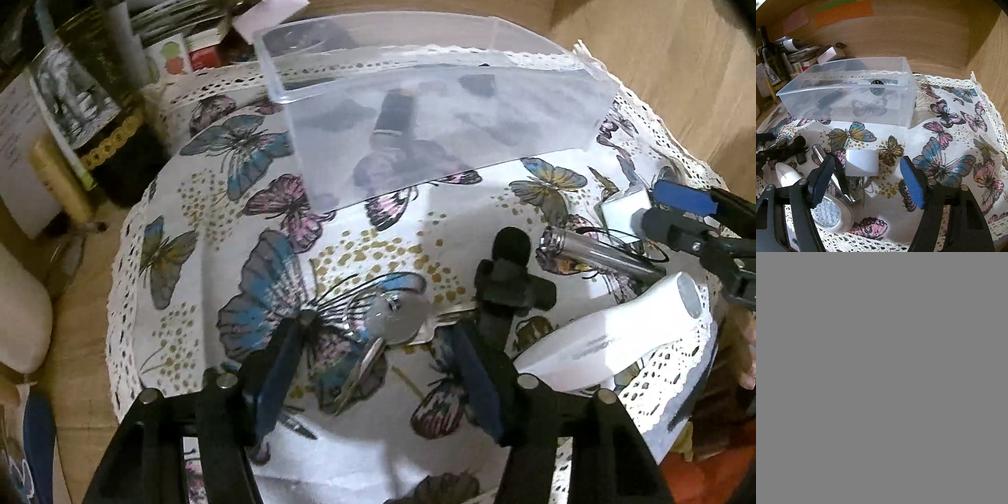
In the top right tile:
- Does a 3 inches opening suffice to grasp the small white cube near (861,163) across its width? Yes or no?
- Yes
